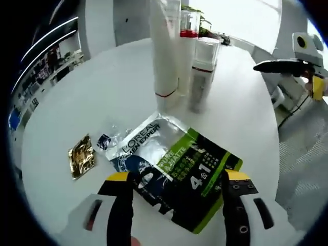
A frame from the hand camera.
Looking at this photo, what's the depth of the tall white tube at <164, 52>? Roughly 107 millimetres.
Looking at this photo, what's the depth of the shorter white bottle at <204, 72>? Roughly 122 millimetres.
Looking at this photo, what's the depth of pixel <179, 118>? Roughly 180 millimetres.
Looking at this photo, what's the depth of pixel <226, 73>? Roughly 318 millimetres.
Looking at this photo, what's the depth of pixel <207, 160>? Roughly 135 millimetres.
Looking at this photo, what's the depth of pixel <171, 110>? Roughly 190 millimetres.
